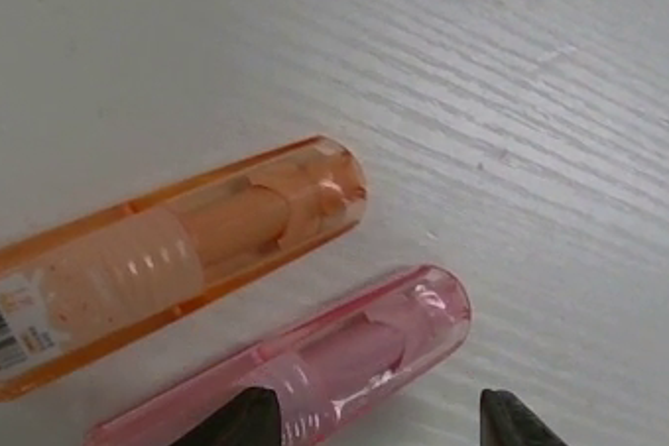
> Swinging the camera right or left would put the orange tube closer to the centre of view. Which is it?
left
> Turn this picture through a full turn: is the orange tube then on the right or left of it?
left
